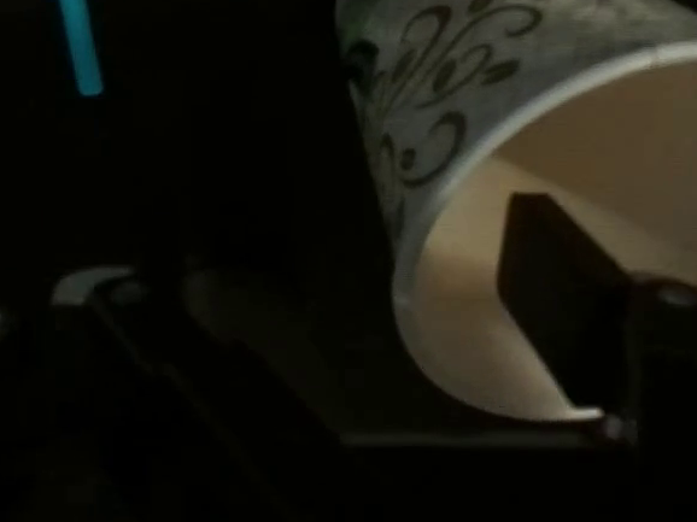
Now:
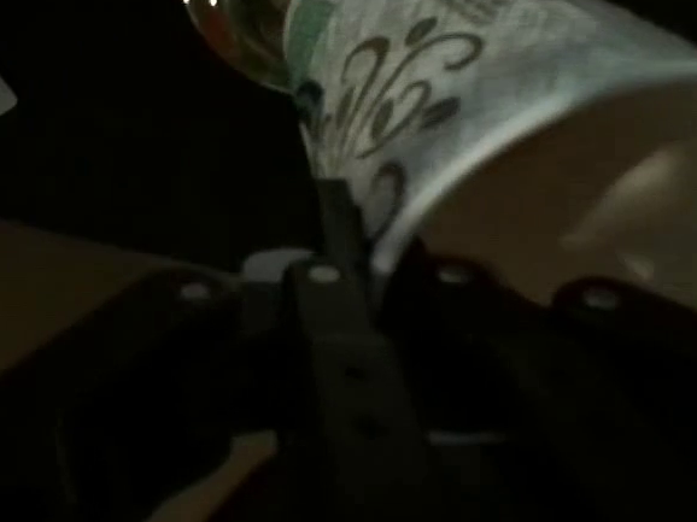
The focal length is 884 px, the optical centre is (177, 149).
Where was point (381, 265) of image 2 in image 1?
on the gripper
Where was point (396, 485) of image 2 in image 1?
on the gripper
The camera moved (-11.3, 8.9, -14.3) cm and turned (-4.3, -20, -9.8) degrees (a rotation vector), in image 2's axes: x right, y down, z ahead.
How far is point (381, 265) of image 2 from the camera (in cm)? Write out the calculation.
In image 1: it moves with the camera, so can't triangulate
Estimated depth ~ 14.2 cm
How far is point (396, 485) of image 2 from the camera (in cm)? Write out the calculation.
In image 1: it moves with the camera, so can't triangulate
Estimated depth ~ 7.9 cm
